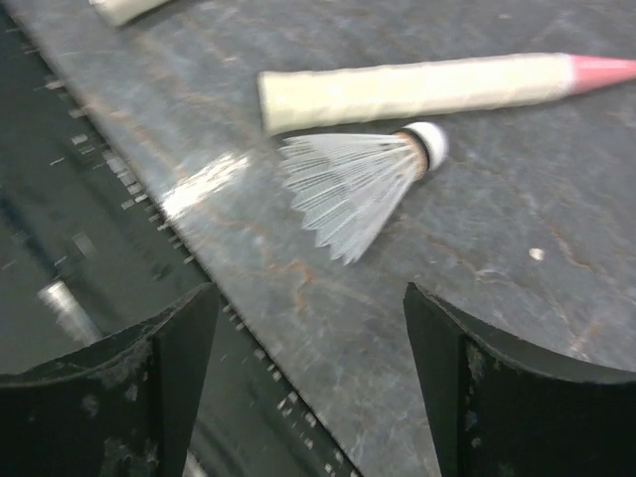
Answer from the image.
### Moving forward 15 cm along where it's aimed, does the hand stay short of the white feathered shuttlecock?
nope

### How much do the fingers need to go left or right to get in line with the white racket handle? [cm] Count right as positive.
5.3

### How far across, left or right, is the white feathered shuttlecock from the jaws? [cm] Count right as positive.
2.5

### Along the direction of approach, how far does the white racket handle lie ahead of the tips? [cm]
10.0

